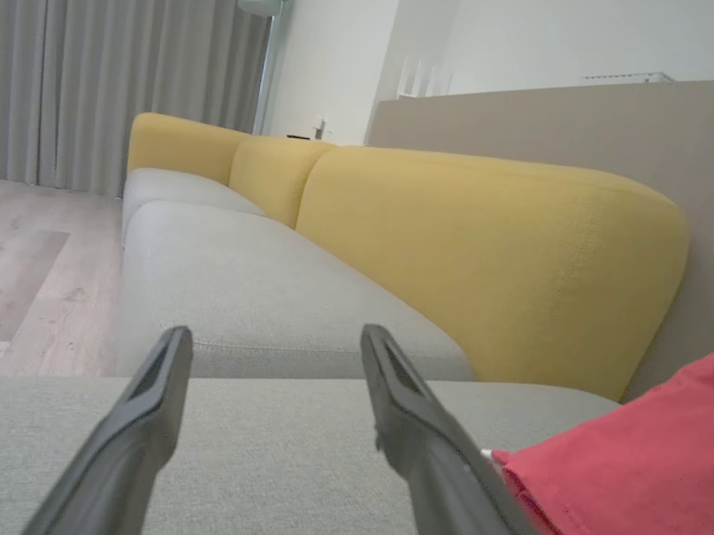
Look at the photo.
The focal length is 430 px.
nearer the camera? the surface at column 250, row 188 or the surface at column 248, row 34 surface at column 250, row 188
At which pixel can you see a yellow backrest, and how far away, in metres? column 486, row 250, 0.9 m
